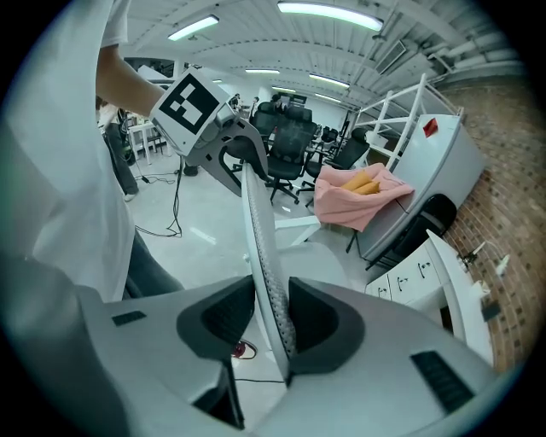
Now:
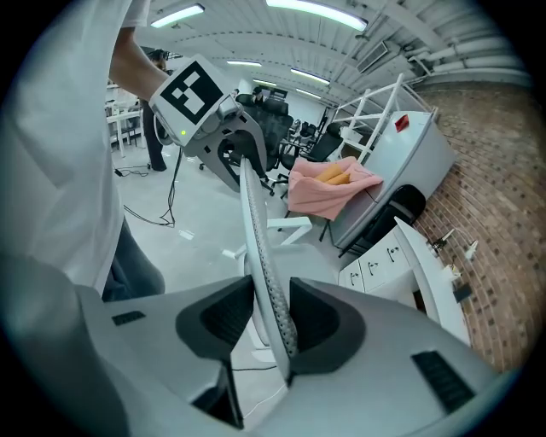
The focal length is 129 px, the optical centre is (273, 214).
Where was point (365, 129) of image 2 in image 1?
[390, 133]
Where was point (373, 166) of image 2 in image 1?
[403, 173]
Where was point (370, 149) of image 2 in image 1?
[398, 155]
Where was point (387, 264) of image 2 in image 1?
[417, 280]
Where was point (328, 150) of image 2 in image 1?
[354, 156]
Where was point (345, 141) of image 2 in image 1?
[370, 146]
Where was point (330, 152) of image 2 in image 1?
[356, 158]
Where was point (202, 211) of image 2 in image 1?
[228, 219]
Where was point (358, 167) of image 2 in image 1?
[387, 175]
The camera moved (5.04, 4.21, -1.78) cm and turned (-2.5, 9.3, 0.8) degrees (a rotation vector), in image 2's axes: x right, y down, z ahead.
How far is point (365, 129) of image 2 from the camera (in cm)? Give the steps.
Same point in image 1: (390, 133)
Lens distortion: too large to triangulate
Depth ≈ 186.2 cm
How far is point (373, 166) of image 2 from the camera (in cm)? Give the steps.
Same point in image 1: (403, 173)
Lens distortion: too large to triangulate
Depth ≈ 106.5 cm
